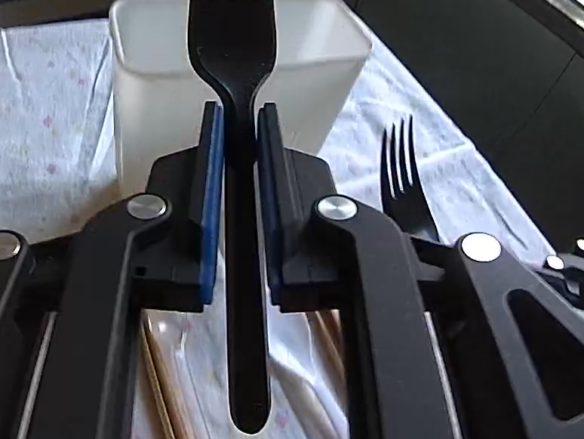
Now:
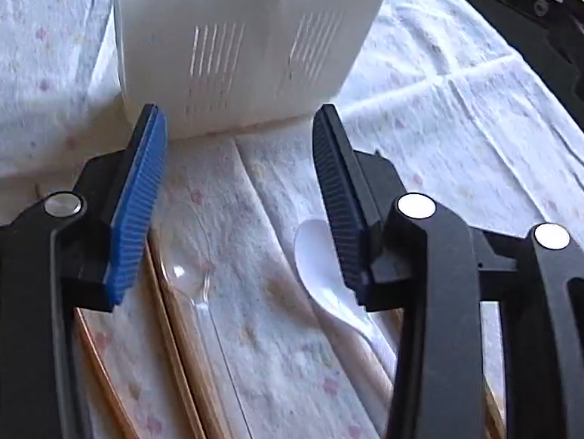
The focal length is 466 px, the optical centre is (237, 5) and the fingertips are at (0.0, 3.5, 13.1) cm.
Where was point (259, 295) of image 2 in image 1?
[225, 348]
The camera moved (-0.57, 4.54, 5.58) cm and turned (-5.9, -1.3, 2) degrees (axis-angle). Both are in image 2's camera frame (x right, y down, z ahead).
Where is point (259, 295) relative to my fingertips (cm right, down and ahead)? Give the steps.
In image 1: (225, 348)
Lens distortion: too large to triangulate
Depth ≈ 20.5 cm
Right of the camera ≈ 1.1 cm
Down from the camera ≈ 14.8 cm
From the fingertips = (right, down, depth) − fingertips = (1.1, 14.8, 20.5) − (0.0, 3.5, 13.1) = (1.1, 11.3, 7.4) cm
Is that point where the fingertips would close? no
